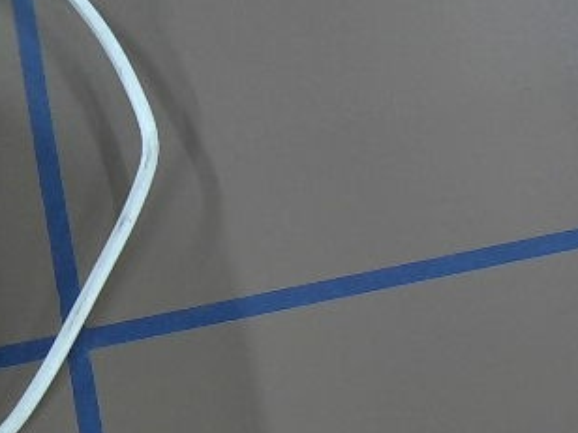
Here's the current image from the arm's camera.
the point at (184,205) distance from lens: 0.431 m
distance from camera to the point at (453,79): 0.444 m
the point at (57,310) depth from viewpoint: 0.419 m
